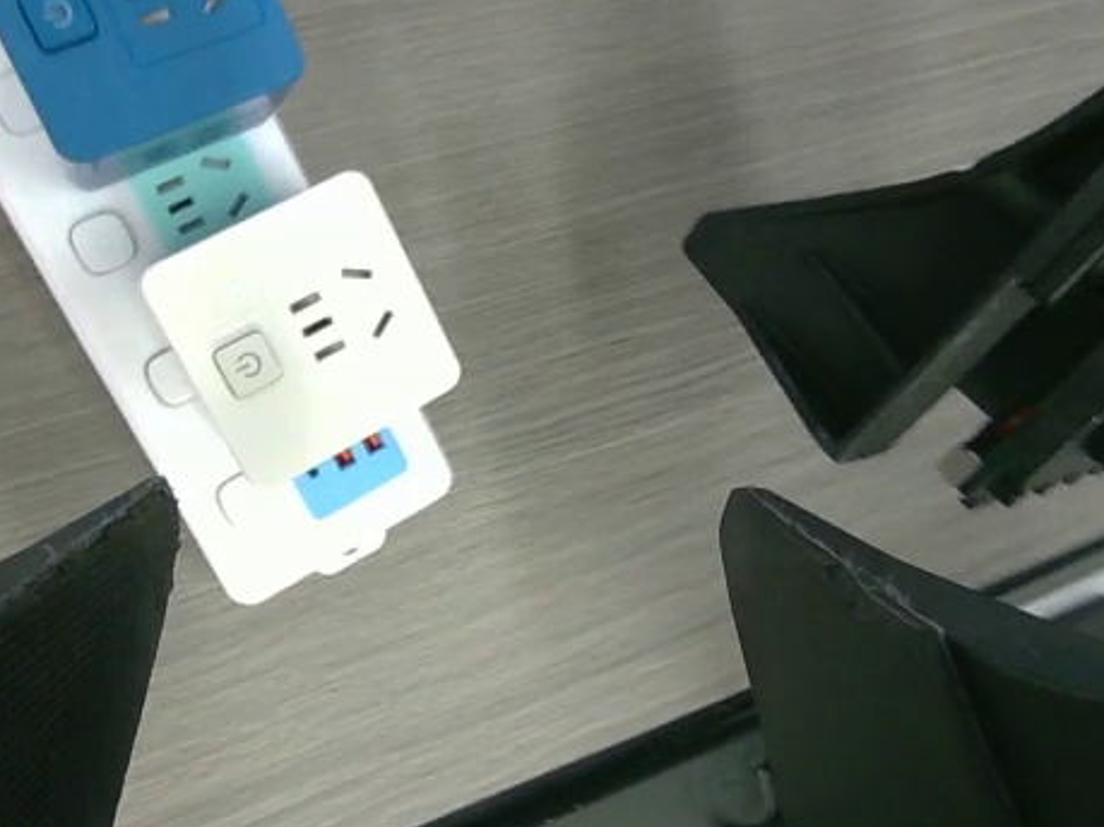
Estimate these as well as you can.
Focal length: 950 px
Before the grasp: does the plug at 301,328 fit within a 2 centimetres grip aperture? (yes/no)
No
How far away does the button at 56,10 sit from the point where this was shot?
20 centimetres
